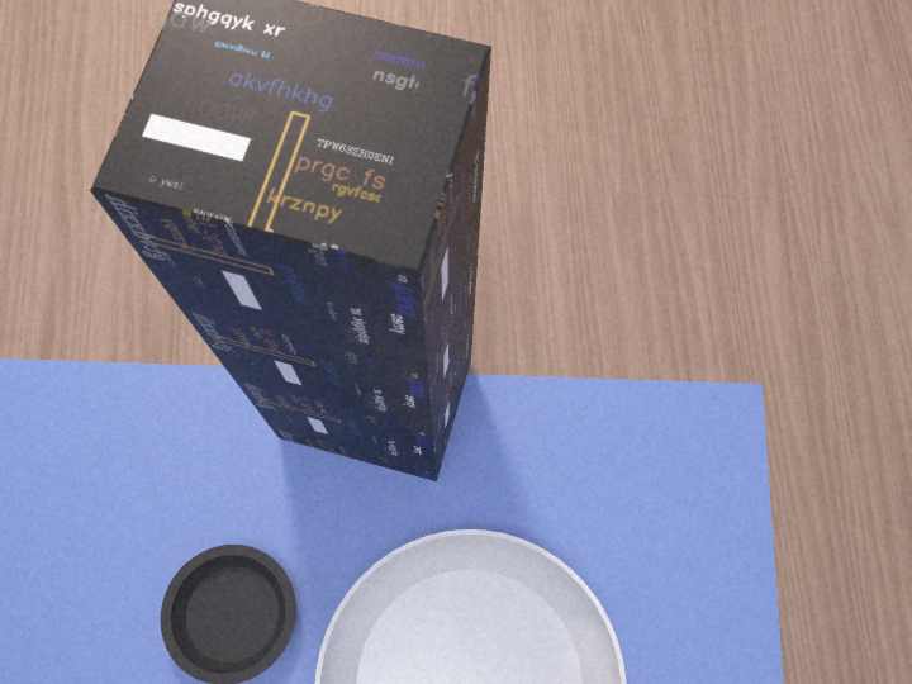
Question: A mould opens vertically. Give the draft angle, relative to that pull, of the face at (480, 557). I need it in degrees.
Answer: 43 deg

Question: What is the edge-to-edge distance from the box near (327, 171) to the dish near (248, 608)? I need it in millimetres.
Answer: 45 mm

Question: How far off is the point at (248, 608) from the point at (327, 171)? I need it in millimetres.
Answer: 237 mm

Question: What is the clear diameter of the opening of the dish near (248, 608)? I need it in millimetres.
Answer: 44 mm

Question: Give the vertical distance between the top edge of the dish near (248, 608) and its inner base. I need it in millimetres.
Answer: 7 mm

